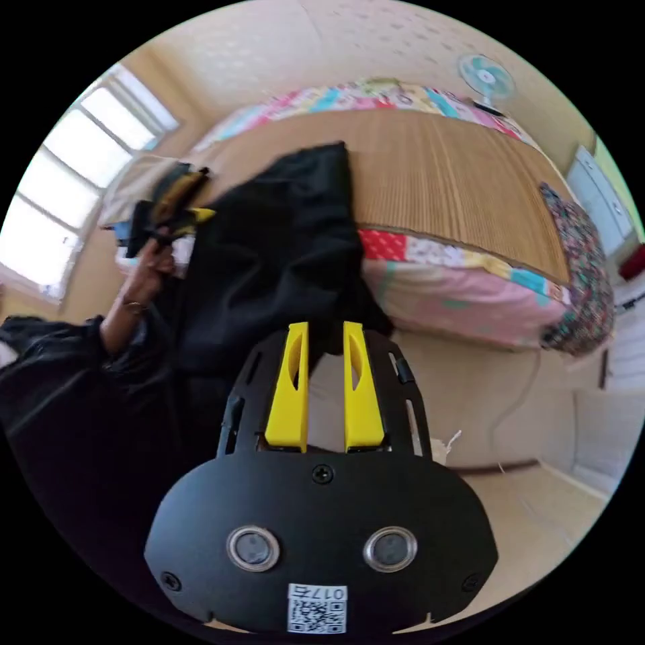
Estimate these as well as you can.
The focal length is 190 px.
Is pixel 276,369 farther from the camera than pixel 463,218, or is it the other way around?
Answer:
pixel 463,218
What distance is there between pixel 276,369 and pixel 455,240 in inches?
Answer:
11.4
Length of the straight line joining pixel 431,261 and pixel 392,295 in inches?
Answer:
4.6
Is pixel 389,254 nearer the camera than pixel 392,295, or is it the reverse?
Answer:
pixel 389,254
Distance from pixel 463,218 to pixel 435,239 in inches?
Answer:
2.9
